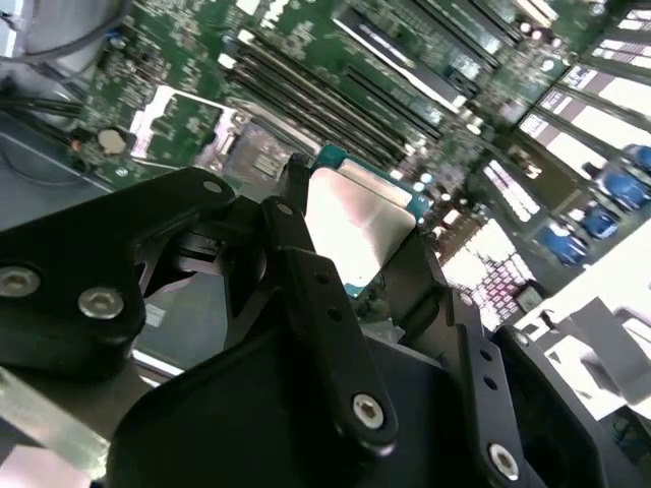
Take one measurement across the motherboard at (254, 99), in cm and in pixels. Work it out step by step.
Actual size ≈ 34.4 cm
Endpoints: (86, 99), (538, 99)
Size in the image = 538 − 86 = 452 px
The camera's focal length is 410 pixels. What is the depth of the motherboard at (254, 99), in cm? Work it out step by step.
Distance = focal length × actual size ÷ size in the image = 410 × 34.4 ÷ 452 = 31.2 cm
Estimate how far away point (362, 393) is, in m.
0.065
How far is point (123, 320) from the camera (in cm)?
6.3
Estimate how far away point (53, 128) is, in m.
0.337
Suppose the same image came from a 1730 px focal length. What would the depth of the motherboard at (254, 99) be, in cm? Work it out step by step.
Distance = focal length × actual size ÷ size in the image = 1730 × 34.4 ÷ 452 = 131.7 cm
